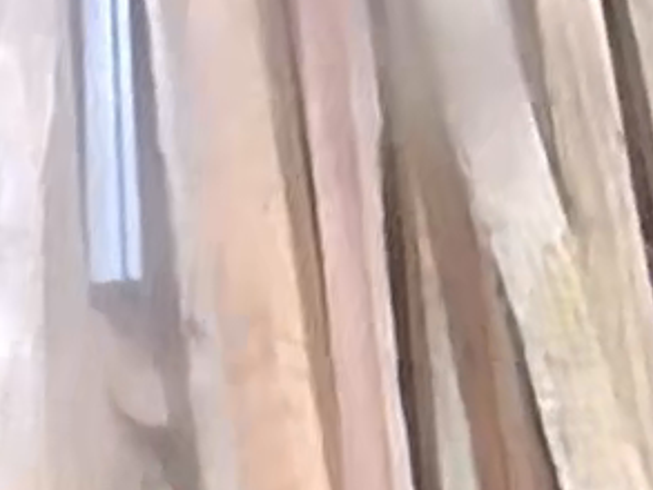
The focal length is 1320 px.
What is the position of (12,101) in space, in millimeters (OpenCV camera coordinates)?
(-194, -90, 811)

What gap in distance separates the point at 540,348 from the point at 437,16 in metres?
0.221

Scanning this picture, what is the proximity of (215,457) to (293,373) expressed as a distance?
0.059 meters

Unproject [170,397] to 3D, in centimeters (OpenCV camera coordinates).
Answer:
(-8.4, 8.2, 70.7)

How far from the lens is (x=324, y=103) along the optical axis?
0.757 m

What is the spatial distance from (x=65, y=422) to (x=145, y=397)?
46mm

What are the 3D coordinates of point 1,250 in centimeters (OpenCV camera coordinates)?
(-18.8, 0.2, 75.4)

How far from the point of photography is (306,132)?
2.502 ft

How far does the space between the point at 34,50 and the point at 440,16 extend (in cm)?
25.2

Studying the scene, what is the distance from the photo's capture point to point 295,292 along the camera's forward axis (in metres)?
0.697

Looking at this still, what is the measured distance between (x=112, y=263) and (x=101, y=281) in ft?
0.044

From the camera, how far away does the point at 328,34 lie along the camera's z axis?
79.4 centimetres

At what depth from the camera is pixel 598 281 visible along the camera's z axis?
2.269 ft

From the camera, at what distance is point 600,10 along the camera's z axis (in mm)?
807

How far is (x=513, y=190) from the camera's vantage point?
27.13 inches

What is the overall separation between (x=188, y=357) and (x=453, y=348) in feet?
0.462

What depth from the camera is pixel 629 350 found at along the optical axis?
676mm

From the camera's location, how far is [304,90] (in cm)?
77.6
